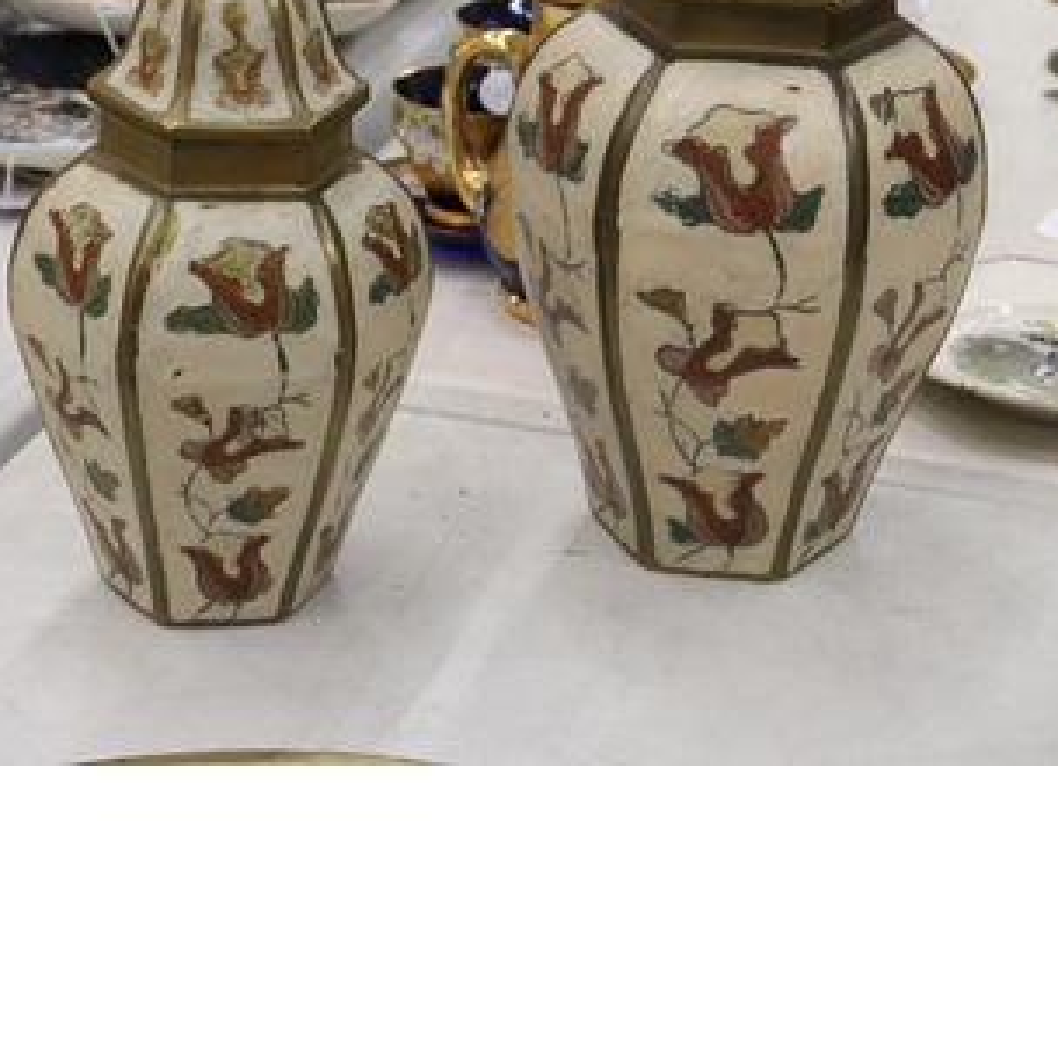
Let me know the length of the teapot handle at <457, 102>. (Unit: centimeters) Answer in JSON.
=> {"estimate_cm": 8.2}
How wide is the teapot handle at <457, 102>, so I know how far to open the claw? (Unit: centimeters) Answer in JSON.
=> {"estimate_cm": 3.7}
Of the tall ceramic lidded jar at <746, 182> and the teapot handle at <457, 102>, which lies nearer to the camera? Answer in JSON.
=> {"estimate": "tall ceramic lidded jar"}
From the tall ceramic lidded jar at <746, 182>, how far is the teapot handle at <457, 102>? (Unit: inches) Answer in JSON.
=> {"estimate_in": 12.0}
